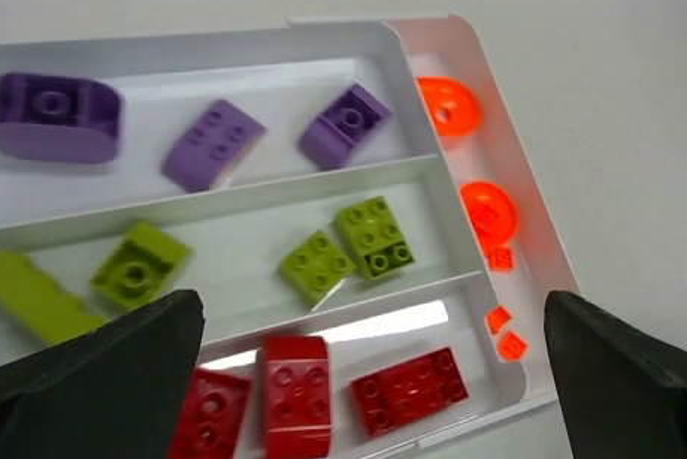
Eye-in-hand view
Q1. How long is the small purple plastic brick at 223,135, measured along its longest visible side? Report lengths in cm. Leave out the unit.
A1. 5.6

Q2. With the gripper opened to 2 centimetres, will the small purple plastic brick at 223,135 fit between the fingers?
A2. no

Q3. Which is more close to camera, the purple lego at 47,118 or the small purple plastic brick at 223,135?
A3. purple lego

